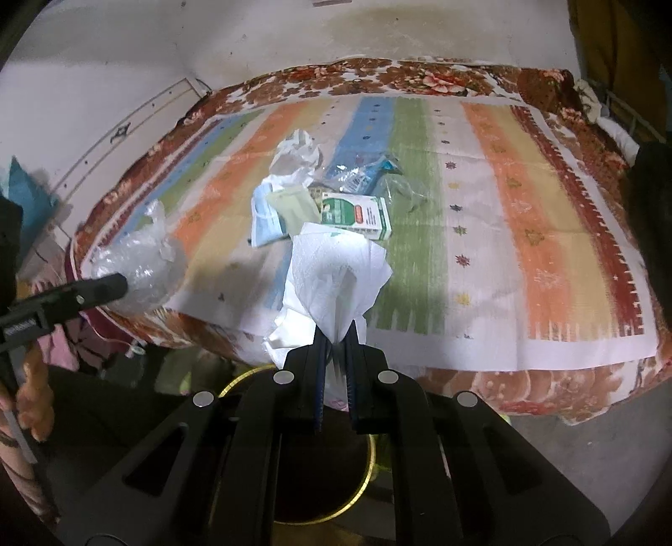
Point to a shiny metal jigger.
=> I don't see a shiny metal jigger.
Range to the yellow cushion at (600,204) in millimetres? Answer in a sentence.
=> I can't tell, because I don't see any yellow cushion.
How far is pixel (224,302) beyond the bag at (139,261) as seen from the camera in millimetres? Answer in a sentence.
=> Taking the bag at (139,261) as the reference, pixel (224,302) is farther away by 204 millimetres.
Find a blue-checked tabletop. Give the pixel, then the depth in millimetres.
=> This photo doesn't show any blue-checked tabletop.
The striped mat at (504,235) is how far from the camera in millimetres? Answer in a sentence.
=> The z-distance from the camera to the striped mat at (504,235) is 335 millimetres.
